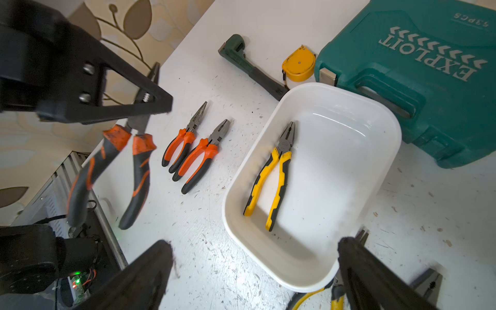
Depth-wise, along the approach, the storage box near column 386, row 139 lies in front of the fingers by 150 mm.
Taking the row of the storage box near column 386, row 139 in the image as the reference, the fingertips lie below it.
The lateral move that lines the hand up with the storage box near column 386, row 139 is 176 mm to the right.
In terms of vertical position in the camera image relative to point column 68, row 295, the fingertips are further up.
